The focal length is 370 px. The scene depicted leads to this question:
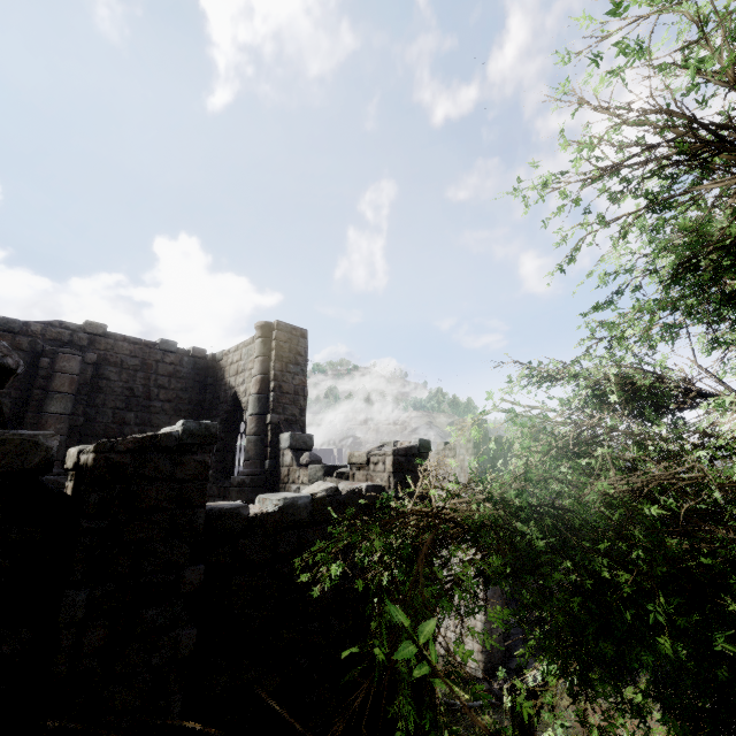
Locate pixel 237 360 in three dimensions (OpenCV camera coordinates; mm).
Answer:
(-4858, -278, 13695)

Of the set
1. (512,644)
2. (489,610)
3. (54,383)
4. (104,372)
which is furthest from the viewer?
(512,644)

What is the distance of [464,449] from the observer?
67.5 feet

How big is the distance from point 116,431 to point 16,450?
9.91 m

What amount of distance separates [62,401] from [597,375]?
13670 mm

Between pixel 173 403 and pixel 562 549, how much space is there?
13952 millimetres

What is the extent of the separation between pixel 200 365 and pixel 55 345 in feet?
14.8

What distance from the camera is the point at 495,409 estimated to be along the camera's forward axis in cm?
427

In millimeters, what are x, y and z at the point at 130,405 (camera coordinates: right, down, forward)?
(-8268, 1301, 12812)

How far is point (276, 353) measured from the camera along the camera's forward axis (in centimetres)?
1154

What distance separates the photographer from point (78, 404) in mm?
11531

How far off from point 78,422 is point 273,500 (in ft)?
30.1

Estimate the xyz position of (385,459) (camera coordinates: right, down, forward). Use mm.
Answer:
(367, 1883, 7578)

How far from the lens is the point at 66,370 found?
1120cm

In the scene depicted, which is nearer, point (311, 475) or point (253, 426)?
point (311, 475)

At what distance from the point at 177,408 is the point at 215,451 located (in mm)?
2252

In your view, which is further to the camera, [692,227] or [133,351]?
[133,351]

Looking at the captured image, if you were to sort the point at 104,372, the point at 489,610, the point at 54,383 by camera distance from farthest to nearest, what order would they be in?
the point at 104,372
the point at 54,383
the point at 489,610

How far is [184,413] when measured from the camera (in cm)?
1405

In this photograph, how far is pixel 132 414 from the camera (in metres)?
12.8

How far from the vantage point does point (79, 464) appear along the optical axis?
14.4ft

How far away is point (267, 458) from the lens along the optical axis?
1074 centimetres
